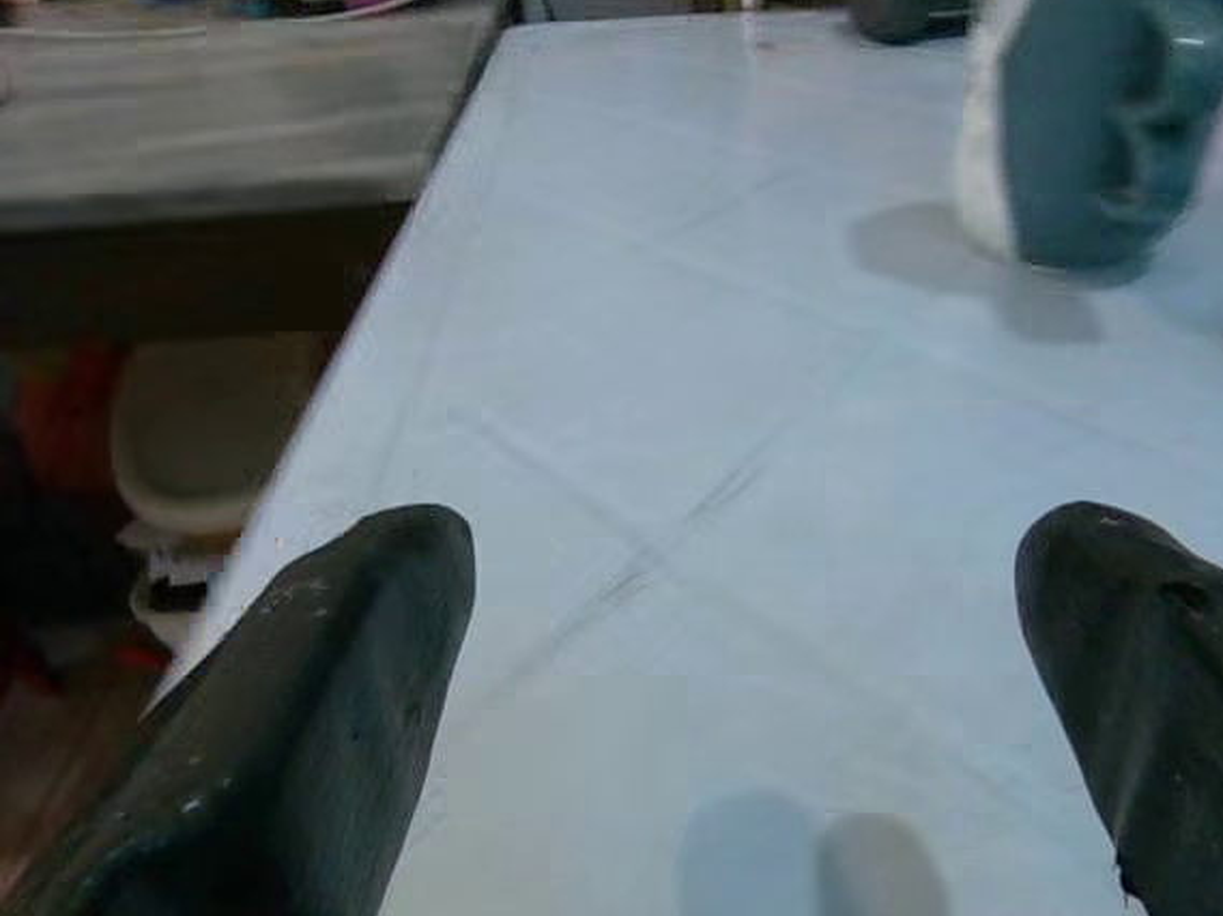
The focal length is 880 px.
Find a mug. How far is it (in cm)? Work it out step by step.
Pixel: (1108, 117)
Edges: (965, 103), (1210, 135)
Apparent size = sqrt((1210 - 965)^2 + (135 - 103)^2) = 247 px
Physical size ≈ 6.6 cm
Distance from the camera = focal length * physical size / apparent size = 880 * 6.6 / 247 = 23.5 cm
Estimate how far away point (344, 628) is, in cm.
6.9
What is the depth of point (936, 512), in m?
0.199
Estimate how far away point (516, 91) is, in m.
0.494
